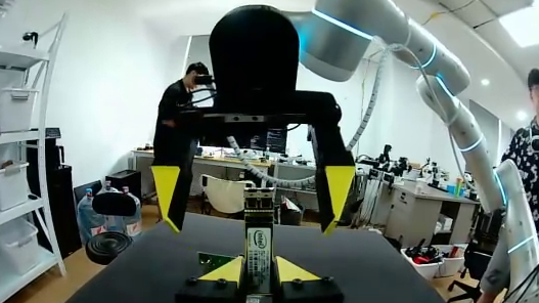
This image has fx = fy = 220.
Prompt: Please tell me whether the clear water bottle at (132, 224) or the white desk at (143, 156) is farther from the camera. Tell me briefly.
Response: Probably the white desk.

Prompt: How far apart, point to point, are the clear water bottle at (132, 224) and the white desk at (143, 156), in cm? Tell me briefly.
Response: Close to 111.0 centimeters.

